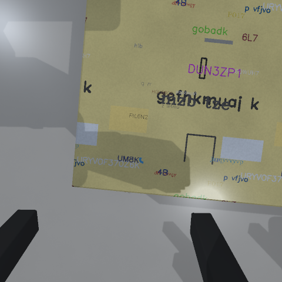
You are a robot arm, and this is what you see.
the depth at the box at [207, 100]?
13 centimeters.

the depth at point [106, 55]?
12 centimeters.

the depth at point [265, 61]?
12 centimeters.

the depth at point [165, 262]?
22 centimeters.

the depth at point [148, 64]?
12 centimeters.

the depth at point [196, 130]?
13 centimeters.

